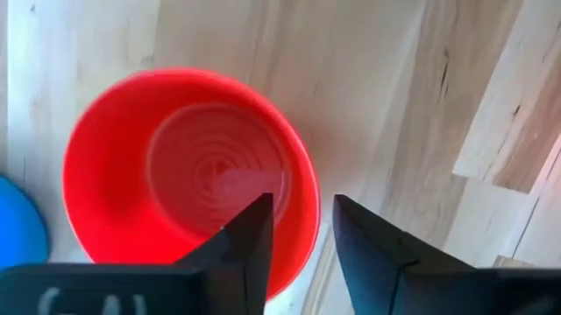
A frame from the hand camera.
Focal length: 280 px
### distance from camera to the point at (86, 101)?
17.4 cm.

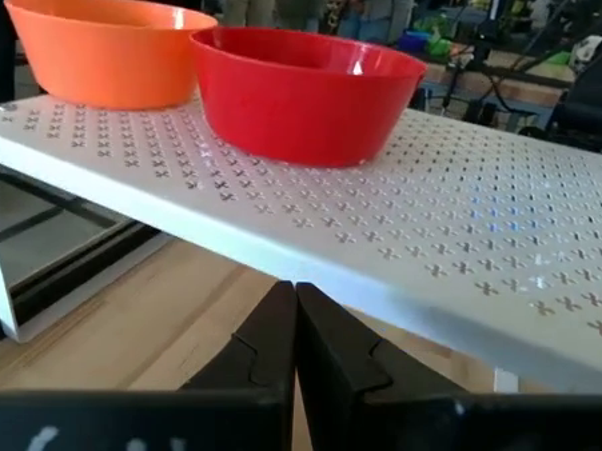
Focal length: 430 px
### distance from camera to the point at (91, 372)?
27.5 cm.

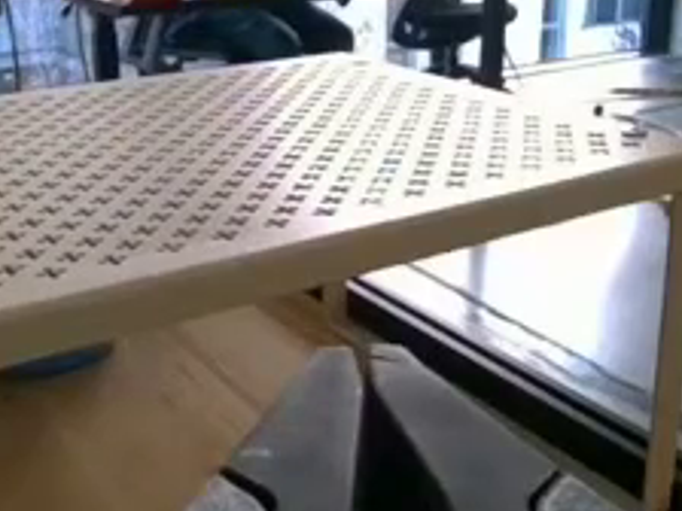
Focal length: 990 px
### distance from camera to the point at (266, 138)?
34.9 cm.

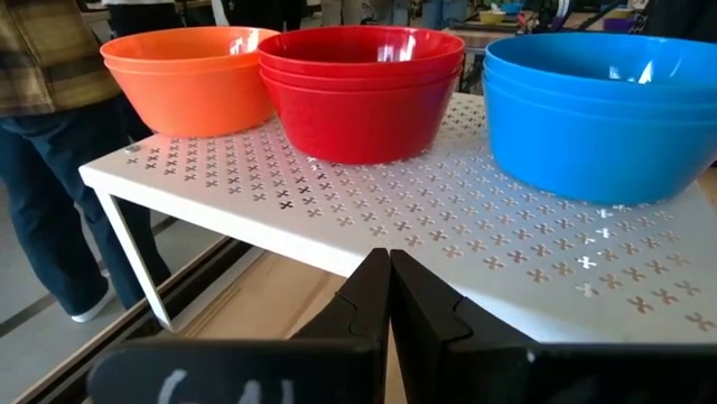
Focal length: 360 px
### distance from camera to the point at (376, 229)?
16.3 cm.

